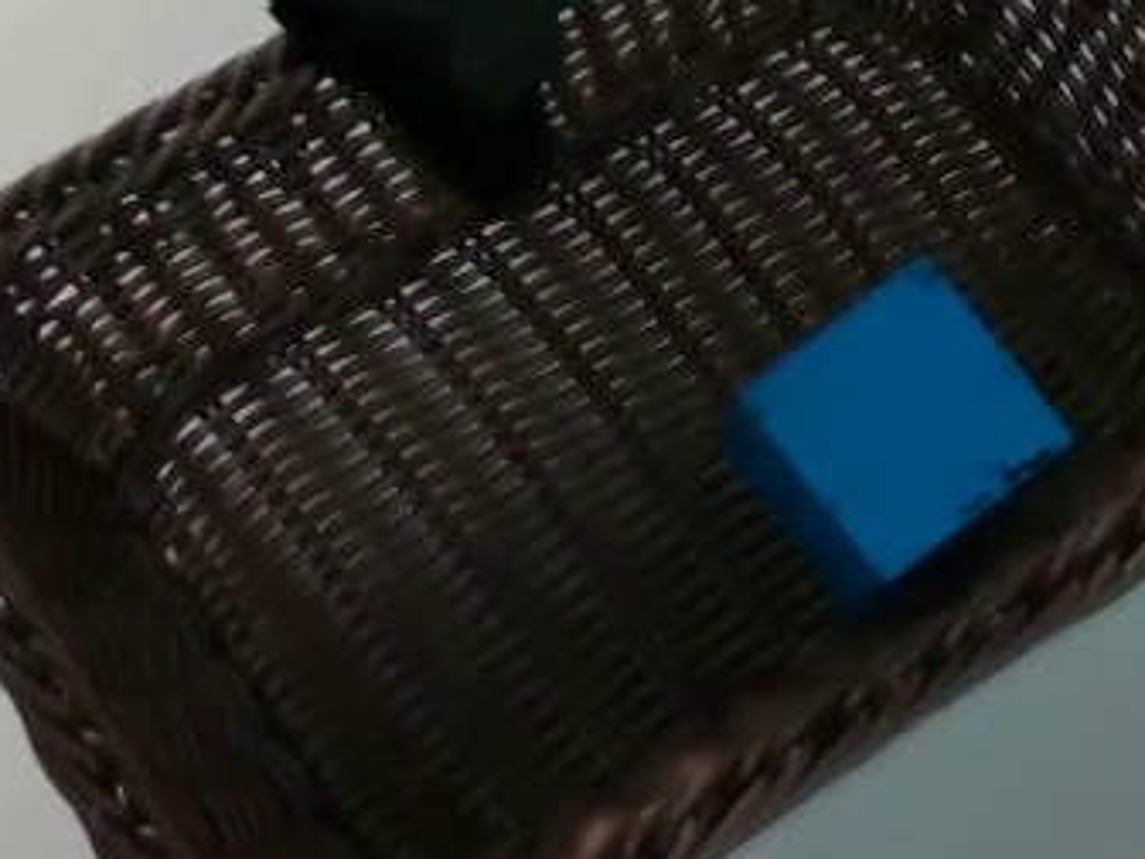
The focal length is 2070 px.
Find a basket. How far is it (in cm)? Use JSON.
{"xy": [315, 489], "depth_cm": 48.1}
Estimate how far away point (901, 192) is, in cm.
51.4
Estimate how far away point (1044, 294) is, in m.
0.500
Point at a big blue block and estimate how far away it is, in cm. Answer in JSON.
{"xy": [891, 431], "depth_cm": 42.1}
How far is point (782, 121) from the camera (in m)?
0.523
